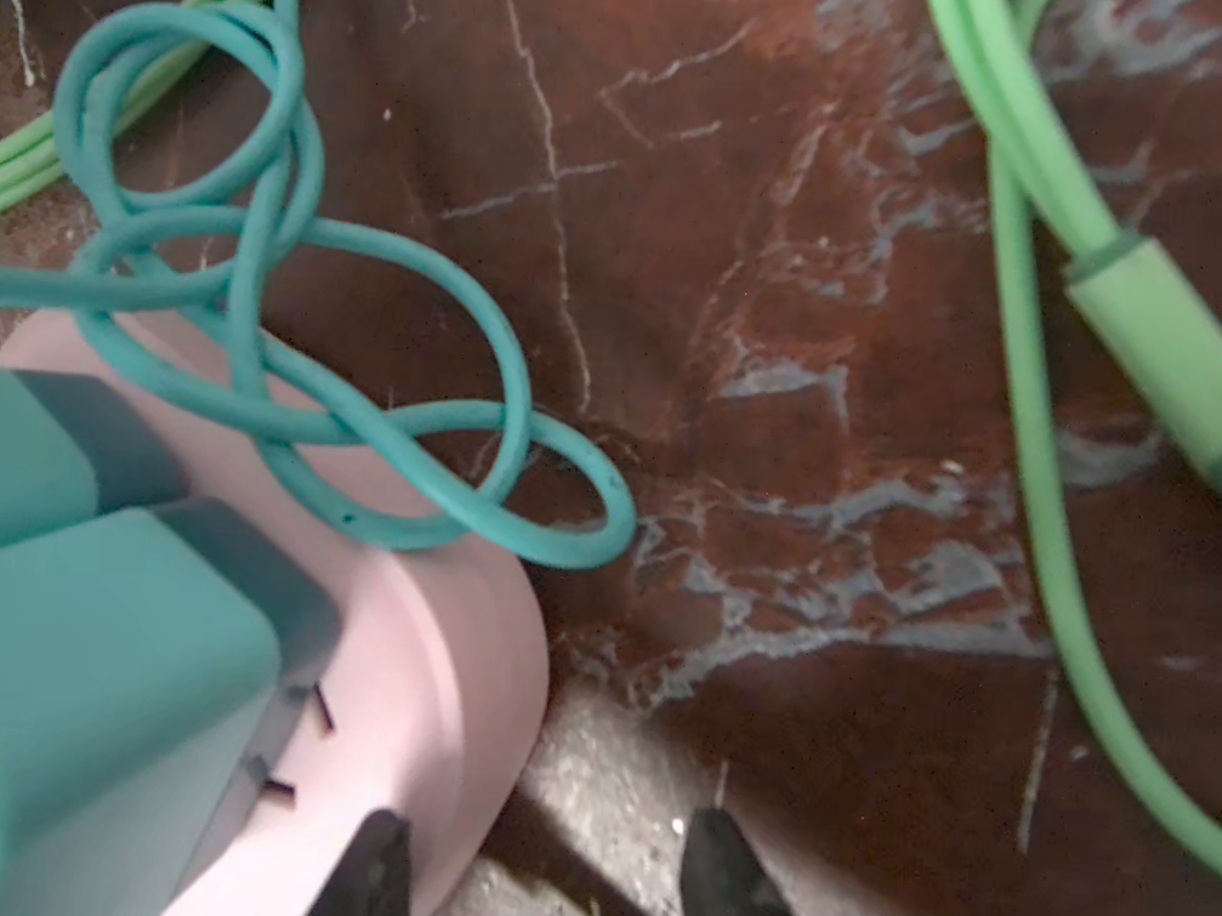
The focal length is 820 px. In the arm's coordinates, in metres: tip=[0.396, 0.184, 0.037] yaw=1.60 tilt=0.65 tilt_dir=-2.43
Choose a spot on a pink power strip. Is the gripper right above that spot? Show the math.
Pink power strip: at (439, 666)
Where the gripper would land: (605, 751)
Gap right in the picture ~ -0.009 m
Gap up in the picture ~ 0.018 m
Picture right, in the arm's axes = (cos(yaw), sin(yaw)) = (cos(1.60), sin(1.60)) = (-0.029, 1.000)
Picture up, in the arm's axes = (-sin(yaw), cos(yaw)) = (-1.000, -0.029)
Move = gap right * picture right + gap up * picture up = -0.009 * (-0.029, 1.000) + 0.018 * (-1.000, -0.029) = (-0.018, -0.010) m
Goal = tip + move = (0.396, 0.184) + (-0.018, -0.010) = (0.378, 0.174) m
Length of the move = sqrt((-0.018)**2 + (-0.010)**2) = 0.021 m
Lined up (within 0.02 m)? 0.021 >= 0.02, so no
